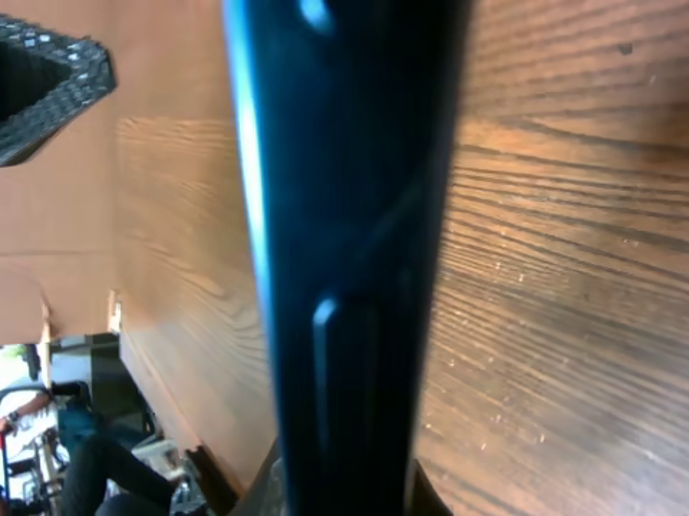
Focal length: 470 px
From the camera's viewpoint, is the spot at 507,483 closer in than the spot at 599,151? Yes or no?
Answer:
No.
Compare the depth of the spot at 517,23 and the spot at 250,328; which is closer to the camera?
Answer:
spot at 517,23
How far do you reckon the spot at 517,23 is from the spot at 490,407? (in centimetres) Round it.
Answer:
17
At what distance from the camera does the spot at 490,407 appear? (in centimetres) Round it.
Answer:
22
Can you estimate how far the spot at 484,409 is from the spot at 599,151? (in centimetres) Round it.
Answer:
13
Is the spot at 135,245 in excess of 50 cm from the lens? Yes or no?
Answer:
Yes.
Taking 29 cm as the threshold, is the spot at 484,409 beyond it from the camera? Yes or no?
Answer:
No.
